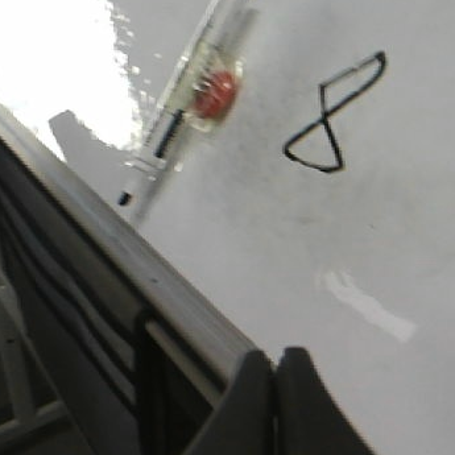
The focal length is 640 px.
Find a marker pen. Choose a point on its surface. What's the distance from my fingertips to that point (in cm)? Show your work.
Where the fingertips would meet: pixel (276, 396), depth ~ 11.7 cm
Marker pen: pixel (183, 99), depth ~ 33.9 cm
Ahead = object depth - fingertip depth = 33.9 - 11.7 = 22.2 cm
Right of the fingertips ~ -4.7 cm
Down from the fingertips ~ -9.6 cm
Total distance = sqrt(ahead**2 + right**2 + down**2) = sqrt(22.2**2 + (-4.7)**2 + (-9.6)**2) = 24.6 cm
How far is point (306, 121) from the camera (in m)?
0.30
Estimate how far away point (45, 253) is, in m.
0.62
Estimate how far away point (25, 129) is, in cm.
48.7
